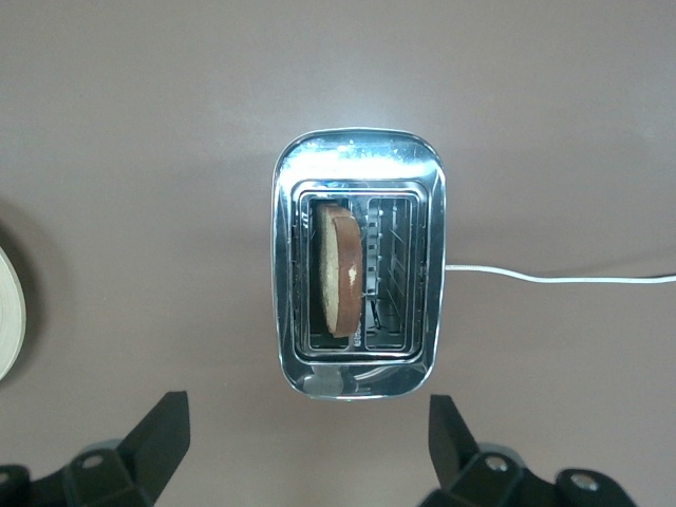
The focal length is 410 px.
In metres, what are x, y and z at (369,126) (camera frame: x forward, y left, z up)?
(0.512, -0.035, 0.162)

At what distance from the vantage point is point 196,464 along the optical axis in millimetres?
601

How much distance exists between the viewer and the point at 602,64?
501 mm

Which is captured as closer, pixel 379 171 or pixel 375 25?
pixel 379 171

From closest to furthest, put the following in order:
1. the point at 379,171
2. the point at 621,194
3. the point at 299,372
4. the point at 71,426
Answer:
the point at 379,171
the point at 299,372
the point at 621,194
the point at 71,426

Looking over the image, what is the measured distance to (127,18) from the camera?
0.485 meters

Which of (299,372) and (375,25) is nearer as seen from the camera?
(299,372)

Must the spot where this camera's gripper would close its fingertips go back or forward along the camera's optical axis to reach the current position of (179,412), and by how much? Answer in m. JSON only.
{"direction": "back", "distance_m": 0.020}

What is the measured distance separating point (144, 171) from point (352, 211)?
31.7 centimetres

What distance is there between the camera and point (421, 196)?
349 mm

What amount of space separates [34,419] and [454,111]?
72.1cm

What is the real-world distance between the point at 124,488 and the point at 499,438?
617 millimetres

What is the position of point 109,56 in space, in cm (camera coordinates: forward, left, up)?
(49.3, 28.2, 24.2)

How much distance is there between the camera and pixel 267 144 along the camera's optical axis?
1.689ft

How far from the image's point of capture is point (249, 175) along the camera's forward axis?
0.522 metres

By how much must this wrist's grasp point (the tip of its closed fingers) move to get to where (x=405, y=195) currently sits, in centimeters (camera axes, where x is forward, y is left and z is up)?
(18.4, -6.5, 11.0)

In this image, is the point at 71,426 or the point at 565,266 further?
the point at 71,426

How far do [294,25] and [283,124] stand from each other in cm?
11.5

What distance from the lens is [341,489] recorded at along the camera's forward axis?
612 millimetres

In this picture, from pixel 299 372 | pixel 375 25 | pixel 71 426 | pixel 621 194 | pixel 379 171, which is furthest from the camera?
pixel 71 426

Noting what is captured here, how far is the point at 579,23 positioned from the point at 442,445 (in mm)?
559

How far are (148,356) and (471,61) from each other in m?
0.577

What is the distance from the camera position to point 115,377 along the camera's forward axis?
573 millimetres

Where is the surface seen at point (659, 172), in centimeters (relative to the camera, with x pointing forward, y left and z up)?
(52.7, -41.5, 10.7)

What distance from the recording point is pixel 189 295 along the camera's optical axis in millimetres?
552

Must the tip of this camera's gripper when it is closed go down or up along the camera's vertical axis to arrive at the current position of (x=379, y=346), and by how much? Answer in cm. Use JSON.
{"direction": "down", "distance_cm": 2.7}

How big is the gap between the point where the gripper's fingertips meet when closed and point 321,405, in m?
0.450
